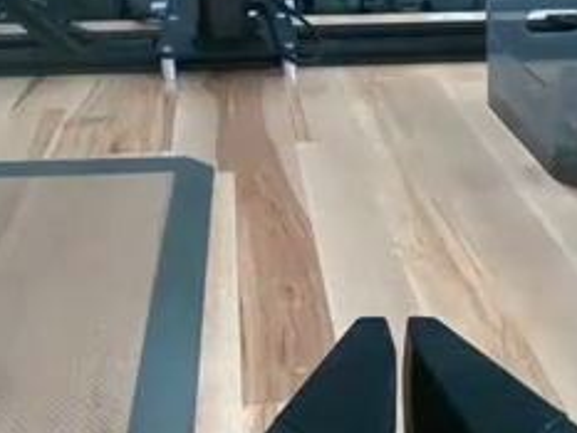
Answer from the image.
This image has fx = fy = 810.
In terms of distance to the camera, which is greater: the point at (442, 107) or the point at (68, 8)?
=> The farther one is the point at (68, 8).
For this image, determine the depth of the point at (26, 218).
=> Roughly 48.9 cm from the viewpoint.
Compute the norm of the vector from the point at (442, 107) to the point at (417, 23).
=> 17.5 cm
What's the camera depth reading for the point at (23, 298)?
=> The depth is 41.1 cm.
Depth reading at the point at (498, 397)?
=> The depth is 7.8 cm.
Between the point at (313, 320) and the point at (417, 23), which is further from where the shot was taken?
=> The point at (417, 23), by depth.
